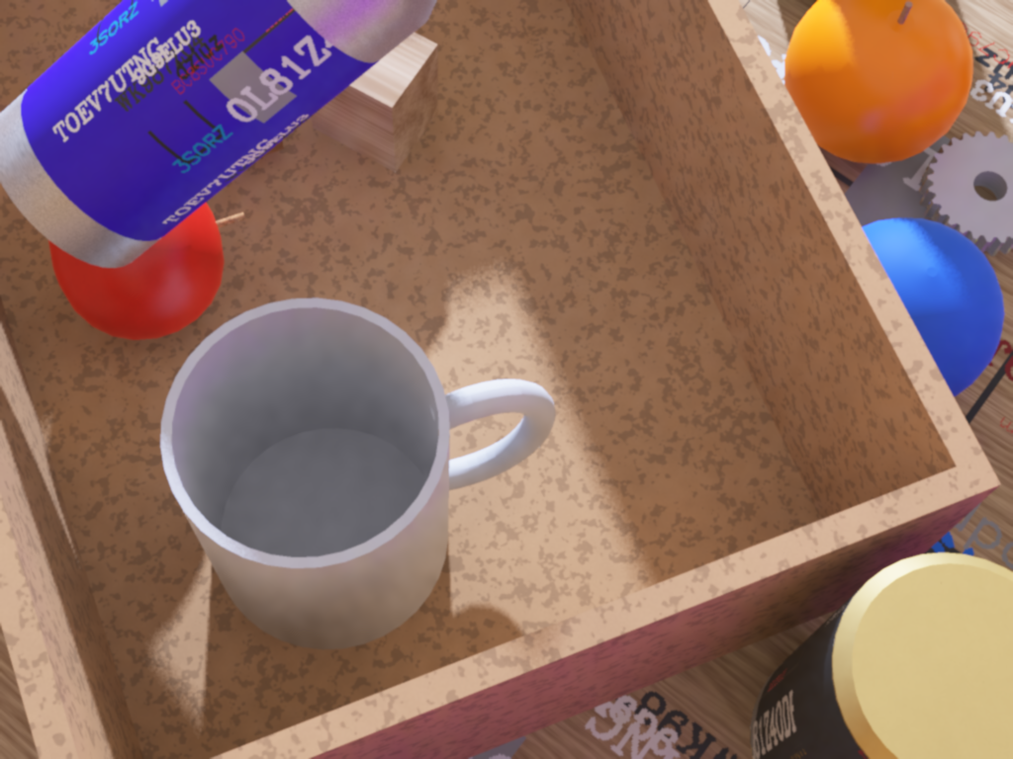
Query: How far does the mug seen at (328, 465) sit from the gear seen at (960, 194) in centimetres?
Result: A string stretched from the gear seen at (960, 194) to the mug seen at (328, 465) would measure 25.7 centimetres.
Query: Estimate the camera's range to the mug seen at (328, 465). In centimetres, please.
Result: The range from the camera to the mug seen at (328, 465) is 52.5 centimetres.
Query: State how much farther from the camera point (608, 77) is than point (948, 738). In centimetres, please.
Result: The additional distance from the camera to point (608, 77), beyond point (948, 738), is 20.3 centimetres.
Query: What is the depth value of point (666, 508) in centimetres?
Result: Point (666, 508) lies at roughly 52.8 centimetres from the camera.
